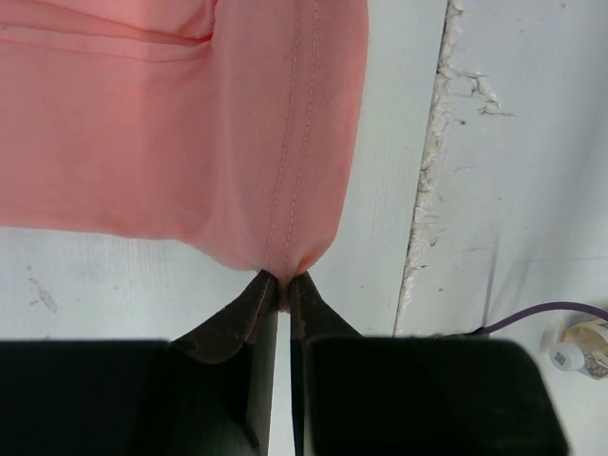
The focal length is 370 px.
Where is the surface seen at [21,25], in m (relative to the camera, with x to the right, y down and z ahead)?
(-0.155, -0.116, 0.204)

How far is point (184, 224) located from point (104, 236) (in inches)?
2.13

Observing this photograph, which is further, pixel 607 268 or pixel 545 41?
pixel 607 268

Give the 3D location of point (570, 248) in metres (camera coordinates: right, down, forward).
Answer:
(0.302, 0.016, 0.409)

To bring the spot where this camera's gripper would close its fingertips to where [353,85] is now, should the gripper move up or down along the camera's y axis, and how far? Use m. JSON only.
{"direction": "up", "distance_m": 0.080}

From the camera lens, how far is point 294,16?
14.6 cm

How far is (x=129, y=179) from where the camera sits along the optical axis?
249mm

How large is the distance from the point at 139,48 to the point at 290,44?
0.418 ft

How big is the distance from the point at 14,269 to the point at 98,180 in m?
0.081

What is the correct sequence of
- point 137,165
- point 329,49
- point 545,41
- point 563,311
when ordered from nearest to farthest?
point 329,49
point 137,165
point 545,41
point 563,311

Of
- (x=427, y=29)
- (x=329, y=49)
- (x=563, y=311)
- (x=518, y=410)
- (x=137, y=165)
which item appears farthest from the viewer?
(x=563, y=311)

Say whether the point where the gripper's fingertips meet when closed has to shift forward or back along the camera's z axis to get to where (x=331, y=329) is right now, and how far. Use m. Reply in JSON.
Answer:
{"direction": "back", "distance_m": 0.064}

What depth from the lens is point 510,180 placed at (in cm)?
35.2

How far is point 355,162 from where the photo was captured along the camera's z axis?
0.297 m

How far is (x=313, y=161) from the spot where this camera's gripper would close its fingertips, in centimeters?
4.9

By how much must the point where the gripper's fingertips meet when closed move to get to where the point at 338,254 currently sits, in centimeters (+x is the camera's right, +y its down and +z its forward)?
(3.8, 0.0, 16.8)

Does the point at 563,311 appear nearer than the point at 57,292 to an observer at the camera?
No

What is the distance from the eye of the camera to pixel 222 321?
0.297 ft

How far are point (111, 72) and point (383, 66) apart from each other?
190 mm

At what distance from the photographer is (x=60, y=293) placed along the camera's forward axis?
0.841ft

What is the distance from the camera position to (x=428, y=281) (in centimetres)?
35.6

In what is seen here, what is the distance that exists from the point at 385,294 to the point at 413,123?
153mm

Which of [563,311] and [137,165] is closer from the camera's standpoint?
[137,165]

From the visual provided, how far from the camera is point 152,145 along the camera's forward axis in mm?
246

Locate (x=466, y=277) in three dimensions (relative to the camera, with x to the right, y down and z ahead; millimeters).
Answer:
(167, 44, 371)

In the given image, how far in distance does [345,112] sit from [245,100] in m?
0.043

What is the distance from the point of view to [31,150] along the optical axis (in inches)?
8.93
